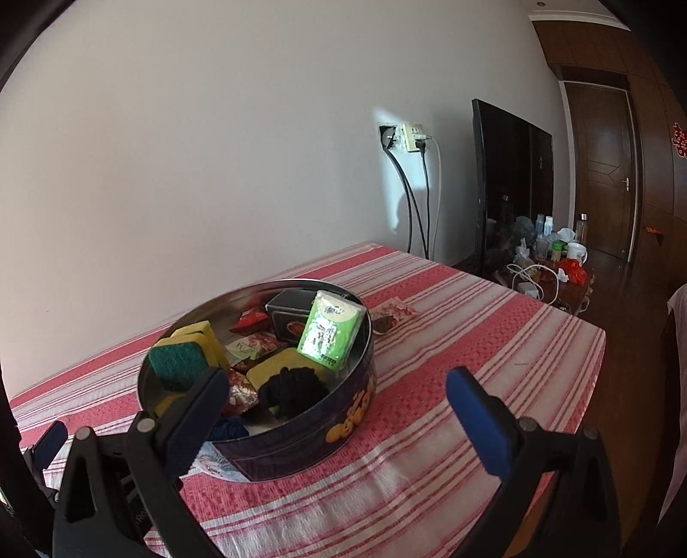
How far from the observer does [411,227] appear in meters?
0.72

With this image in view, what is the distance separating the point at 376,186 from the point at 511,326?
18.61 inches

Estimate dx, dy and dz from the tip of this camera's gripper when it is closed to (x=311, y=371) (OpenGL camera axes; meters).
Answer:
(-0.021, -0.024, -0.072)

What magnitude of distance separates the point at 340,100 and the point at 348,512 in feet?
2.26

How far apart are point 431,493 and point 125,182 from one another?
599mm

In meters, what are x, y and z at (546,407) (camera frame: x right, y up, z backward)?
(0.194, -0.105, -0.168)

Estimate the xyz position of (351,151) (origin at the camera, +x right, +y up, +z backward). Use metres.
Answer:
(0.033, 0.329, -0.548)

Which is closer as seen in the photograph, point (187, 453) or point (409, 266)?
point (187, 453)

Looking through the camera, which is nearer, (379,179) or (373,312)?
(373,312)

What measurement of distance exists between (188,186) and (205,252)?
0.447ft

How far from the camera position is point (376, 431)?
7.77 inches

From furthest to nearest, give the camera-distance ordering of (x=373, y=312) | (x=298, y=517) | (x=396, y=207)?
(x=396, y=207)
(x=373, y=312)
(x=298, y=517)

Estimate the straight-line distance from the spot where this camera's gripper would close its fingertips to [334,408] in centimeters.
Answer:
5.8

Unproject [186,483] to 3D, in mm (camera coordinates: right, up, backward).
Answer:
(-134, -168, -160)

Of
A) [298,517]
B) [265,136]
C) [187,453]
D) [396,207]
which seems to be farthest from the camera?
[396,207]

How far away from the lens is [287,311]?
0.29 metres

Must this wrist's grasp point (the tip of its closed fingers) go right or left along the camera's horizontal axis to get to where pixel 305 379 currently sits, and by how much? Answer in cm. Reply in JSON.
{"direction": "left", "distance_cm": 2.4}

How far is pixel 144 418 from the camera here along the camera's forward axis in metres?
0.06

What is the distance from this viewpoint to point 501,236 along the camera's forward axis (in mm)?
687

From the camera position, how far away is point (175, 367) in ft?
0.70

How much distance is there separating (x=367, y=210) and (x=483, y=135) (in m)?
0.37

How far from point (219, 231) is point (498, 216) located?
0.73m

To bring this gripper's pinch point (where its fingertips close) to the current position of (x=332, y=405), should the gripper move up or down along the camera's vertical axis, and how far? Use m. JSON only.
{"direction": "down", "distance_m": 0.039}

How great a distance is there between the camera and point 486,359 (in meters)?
0.24

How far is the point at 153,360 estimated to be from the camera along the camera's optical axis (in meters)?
0.21

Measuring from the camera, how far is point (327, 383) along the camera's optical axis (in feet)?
0.75

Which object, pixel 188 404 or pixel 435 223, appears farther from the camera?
pixel 435 223
